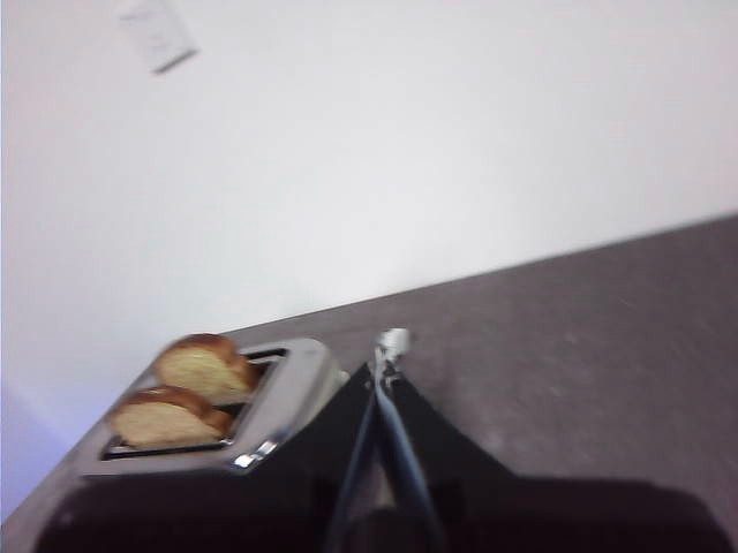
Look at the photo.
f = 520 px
1. How much more forward travel do the fingers need to be level with the bread at (163,415)?
Roughly 24.3 cm
2. how far to strafe and how far to raise or lower to aim at the bread at (163,415)
17.6 cm to the left / 19.0 cm down
